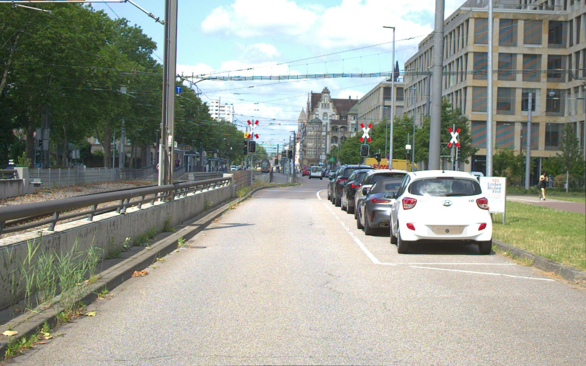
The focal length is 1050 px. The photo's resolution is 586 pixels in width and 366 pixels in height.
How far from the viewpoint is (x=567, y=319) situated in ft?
36.3

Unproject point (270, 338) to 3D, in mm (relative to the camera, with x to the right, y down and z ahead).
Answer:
(-183, 1433, 9466)

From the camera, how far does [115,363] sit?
820cm

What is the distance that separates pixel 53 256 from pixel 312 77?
1892 inches

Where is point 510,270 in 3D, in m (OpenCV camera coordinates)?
(3.36, 1.39, 16.01)

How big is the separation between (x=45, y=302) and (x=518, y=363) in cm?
474

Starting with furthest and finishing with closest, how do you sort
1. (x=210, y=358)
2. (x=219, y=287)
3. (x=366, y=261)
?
(x=366, y=261) → (x=219, y=287) → (x=210, y=358)

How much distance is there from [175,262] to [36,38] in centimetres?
5892

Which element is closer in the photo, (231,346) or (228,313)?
(231,346)

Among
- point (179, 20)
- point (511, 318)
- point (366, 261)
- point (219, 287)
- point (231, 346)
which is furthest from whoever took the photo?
point (179, 20)

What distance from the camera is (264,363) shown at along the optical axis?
27.3 feet

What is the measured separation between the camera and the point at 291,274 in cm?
1518

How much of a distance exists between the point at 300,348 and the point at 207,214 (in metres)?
21.0

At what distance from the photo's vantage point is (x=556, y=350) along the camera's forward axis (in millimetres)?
8974

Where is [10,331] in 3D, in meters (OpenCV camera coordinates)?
(-2.38, 1.29, 8.88)

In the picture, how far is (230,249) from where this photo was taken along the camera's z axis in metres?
20.0

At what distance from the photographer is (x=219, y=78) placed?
192ft

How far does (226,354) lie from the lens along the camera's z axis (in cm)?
858

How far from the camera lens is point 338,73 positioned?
2305 inches

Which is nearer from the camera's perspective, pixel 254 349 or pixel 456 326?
pixel 254 349

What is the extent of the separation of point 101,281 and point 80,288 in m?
2.14

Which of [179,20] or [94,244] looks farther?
[179,20]

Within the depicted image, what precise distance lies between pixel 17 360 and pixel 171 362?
122cm
